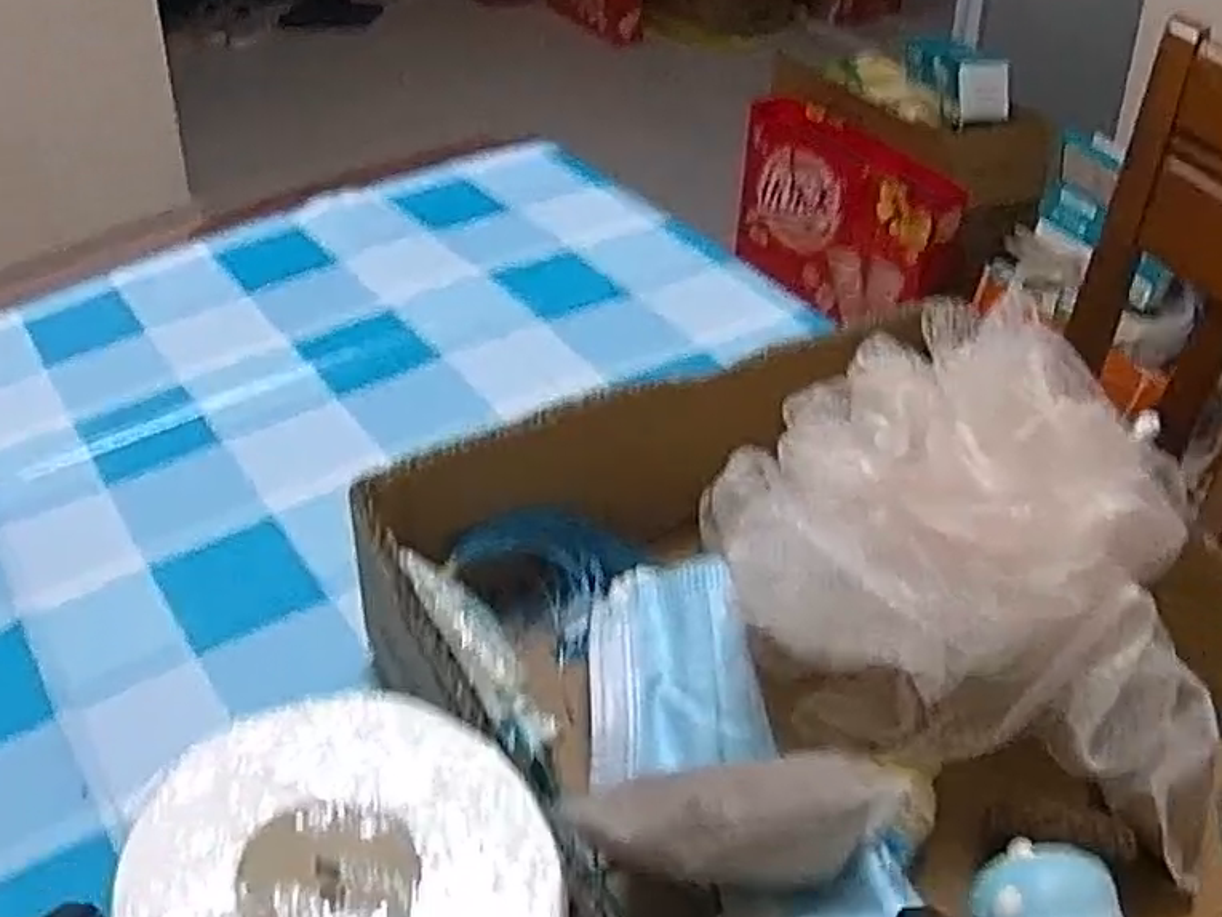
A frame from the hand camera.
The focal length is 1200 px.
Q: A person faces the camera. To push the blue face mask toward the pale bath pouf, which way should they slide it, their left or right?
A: left
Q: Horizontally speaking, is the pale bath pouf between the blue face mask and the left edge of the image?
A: no
